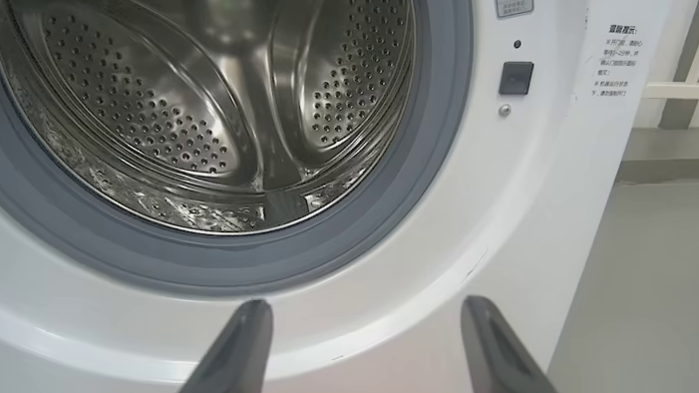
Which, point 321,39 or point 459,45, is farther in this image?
point 321,39

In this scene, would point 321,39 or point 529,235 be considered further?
point 321,39

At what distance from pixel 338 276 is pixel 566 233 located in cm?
19.2

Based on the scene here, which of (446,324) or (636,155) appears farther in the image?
(636,155)

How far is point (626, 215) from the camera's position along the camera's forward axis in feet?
3.75

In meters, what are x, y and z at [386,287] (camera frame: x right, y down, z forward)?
(0.032, 0.079, 0.410)

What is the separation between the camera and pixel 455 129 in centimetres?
35.3

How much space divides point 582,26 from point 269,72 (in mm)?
377

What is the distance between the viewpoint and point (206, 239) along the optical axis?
1.335ft

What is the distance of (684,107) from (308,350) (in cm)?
154.4

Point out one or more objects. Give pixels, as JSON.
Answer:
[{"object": "drum", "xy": [205, 84]}]

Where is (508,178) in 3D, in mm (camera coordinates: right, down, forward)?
(125, -15, 377)

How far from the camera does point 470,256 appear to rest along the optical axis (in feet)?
1.30

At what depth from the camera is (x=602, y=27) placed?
31.5cm

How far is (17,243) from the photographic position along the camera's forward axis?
0.34 meters

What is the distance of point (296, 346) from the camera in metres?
0.42

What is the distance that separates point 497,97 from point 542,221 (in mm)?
109

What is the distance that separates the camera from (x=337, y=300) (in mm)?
410
